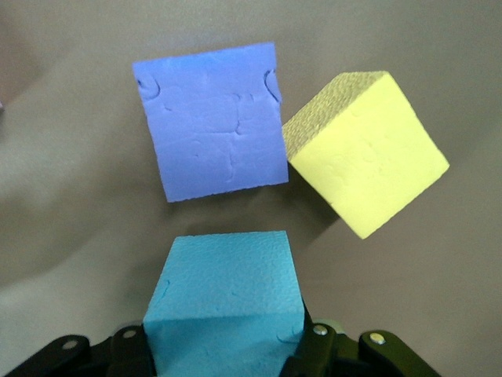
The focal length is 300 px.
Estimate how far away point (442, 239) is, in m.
0.236
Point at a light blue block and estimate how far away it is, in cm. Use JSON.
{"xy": [227, 303], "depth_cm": 11.2}
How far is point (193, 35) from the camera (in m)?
0.170
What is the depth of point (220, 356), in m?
0.111
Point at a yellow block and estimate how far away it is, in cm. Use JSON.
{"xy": [369, 152], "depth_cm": 14.5}
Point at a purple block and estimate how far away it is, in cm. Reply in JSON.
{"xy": [211, 118], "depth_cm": 13.0}
